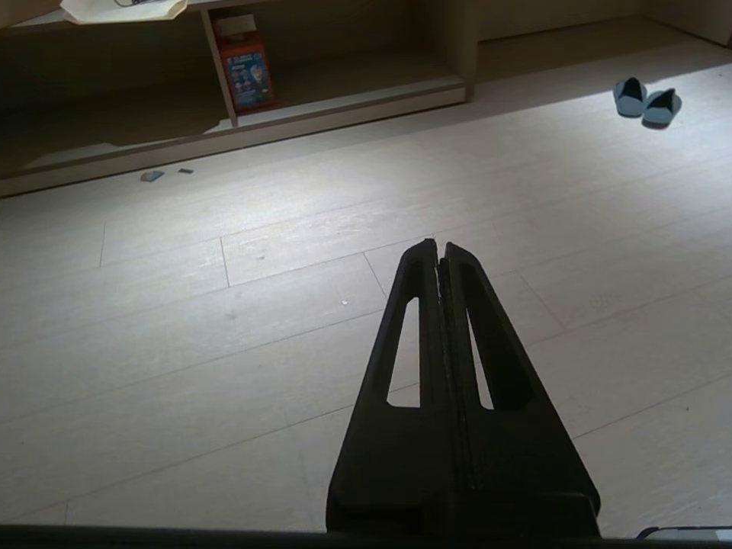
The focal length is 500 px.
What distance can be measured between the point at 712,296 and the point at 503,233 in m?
0.463

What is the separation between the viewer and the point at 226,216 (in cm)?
133.3

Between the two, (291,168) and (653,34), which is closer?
(291,168)

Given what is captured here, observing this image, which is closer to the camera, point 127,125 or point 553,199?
point 553,199

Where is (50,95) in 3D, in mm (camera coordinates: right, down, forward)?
(-1102, -627, 1796)

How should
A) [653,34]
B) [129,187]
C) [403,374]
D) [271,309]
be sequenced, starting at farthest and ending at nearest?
[653,34]
[129,187]
[271,309]
[403,374]

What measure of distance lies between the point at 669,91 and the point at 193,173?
1551mm

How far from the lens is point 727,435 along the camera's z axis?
761mm

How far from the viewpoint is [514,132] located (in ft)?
5.161

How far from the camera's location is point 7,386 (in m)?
0.986

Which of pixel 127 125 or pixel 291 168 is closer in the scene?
pixel 291 168

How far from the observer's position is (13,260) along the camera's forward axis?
1279 mm

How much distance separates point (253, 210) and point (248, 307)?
1.192 feet

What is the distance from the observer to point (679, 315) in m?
0.956

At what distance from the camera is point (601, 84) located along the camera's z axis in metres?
1.789

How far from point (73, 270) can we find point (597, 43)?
7.080 feet

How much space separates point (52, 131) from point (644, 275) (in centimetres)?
177.4

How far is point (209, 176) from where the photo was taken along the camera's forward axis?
1.501 m

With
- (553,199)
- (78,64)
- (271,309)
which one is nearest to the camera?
(271,309)

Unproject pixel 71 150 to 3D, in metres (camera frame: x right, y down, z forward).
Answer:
(-0.883, -0.372, 1.536)

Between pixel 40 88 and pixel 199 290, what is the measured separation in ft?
3.919

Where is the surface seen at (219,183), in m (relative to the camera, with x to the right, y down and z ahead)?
(-0.420, -0.265, 1.467)

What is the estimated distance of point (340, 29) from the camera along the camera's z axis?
1931 mm
